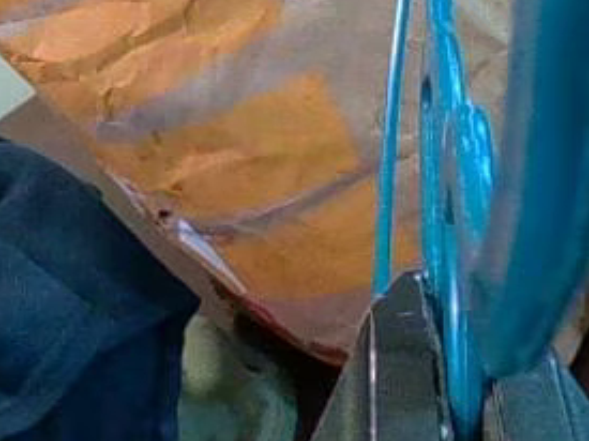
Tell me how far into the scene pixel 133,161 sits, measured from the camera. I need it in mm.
I'd estimate 301 mm.
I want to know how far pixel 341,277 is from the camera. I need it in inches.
Roughly 12.4 in.
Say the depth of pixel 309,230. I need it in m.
0.303 m.
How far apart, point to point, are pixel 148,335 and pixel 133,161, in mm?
They're about 71 mm apart.
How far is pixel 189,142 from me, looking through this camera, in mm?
Somewhere near 292 mm.
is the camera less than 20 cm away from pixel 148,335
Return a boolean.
false
